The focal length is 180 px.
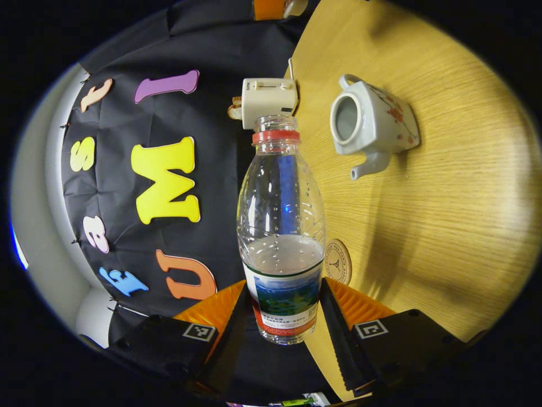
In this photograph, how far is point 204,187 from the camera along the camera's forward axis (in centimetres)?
60.7

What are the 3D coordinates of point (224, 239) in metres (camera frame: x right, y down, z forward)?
(-0.169, 0.147, 0.622)

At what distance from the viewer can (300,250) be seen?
0.330ft

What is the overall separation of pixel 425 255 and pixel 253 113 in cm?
46.7

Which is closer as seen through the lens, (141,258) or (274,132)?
(274,132)

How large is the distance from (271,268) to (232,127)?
2.092 feet

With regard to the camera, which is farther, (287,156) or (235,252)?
(235,252)

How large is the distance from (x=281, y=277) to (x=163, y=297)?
0.881 metres

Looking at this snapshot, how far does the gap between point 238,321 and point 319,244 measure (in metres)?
0.077

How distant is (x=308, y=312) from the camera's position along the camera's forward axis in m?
0.111

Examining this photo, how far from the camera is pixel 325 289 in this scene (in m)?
0.121

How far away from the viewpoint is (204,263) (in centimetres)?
62.5

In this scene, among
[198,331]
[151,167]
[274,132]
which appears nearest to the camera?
[198,331]

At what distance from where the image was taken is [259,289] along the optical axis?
0.108 metres

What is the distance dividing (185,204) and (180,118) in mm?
391

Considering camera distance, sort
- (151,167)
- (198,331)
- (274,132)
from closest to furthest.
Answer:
(198,331) < (274,132) < (151,167)

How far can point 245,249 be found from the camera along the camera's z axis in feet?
0.354

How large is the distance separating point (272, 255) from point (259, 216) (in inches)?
1.03

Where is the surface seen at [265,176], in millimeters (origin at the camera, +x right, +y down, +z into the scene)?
(-3, -18, 101)

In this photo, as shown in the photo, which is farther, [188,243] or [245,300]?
[188,243]

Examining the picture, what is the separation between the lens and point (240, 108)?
45.1 centimetres

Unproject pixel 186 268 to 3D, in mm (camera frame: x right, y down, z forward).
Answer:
(-345, 289, 627)

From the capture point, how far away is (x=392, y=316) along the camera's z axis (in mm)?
62
